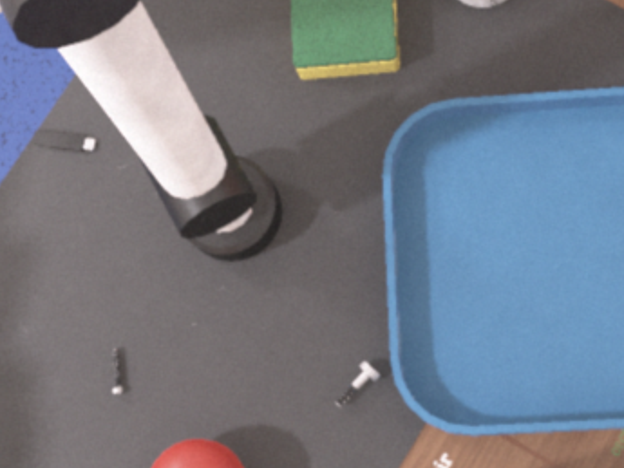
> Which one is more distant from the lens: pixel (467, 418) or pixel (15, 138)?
pixel (15, 138)
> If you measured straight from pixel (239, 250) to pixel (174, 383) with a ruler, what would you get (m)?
roughly 0.104 metres
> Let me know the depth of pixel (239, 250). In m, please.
roughly 0.817 metres
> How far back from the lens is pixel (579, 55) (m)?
roughly 0.841 metres
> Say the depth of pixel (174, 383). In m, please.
roughly 0.838 metres
